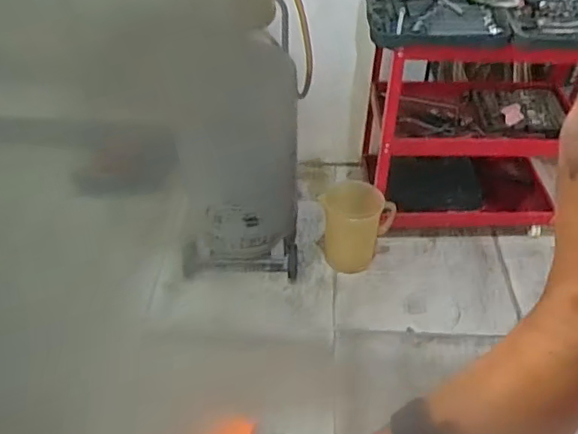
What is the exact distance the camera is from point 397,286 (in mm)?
1756

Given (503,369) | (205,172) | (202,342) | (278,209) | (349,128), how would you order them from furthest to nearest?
1. (349,128)
2. (278,209)
3. (205,172)
4. (202,342)
5. (503,369)

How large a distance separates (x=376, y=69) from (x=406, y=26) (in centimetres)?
36.3

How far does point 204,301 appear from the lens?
1.688 m

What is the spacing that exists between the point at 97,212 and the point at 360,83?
3.468 feet

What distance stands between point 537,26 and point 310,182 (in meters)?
0.970

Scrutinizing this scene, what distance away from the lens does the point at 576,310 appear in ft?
0.725

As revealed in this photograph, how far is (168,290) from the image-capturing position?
1.583 metres

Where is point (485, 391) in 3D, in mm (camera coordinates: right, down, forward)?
(86, 76, 238)

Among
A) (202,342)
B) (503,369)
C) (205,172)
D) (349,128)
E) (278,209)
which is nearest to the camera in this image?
(503,369)

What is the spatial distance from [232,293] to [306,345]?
298 mm

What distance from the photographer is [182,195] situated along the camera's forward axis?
1574 millimetres

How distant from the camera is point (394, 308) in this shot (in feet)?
5.614

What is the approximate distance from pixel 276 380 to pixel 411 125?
886 millimetres

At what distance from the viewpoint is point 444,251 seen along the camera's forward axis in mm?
1914

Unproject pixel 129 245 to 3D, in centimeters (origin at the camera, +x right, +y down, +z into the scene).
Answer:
(-41.7, 7.6, 144.9)

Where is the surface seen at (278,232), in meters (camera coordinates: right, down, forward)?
(-0.033, 0.049, 1.739)

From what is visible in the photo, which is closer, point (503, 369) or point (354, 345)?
point (503, 369)

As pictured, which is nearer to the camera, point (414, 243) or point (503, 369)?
point (503, 369)

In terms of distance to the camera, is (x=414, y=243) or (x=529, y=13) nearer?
(x=529, y=13)

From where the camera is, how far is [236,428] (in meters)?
1.323

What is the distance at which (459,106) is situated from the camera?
70.88 inches

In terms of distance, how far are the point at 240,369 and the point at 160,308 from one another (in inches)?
12.43
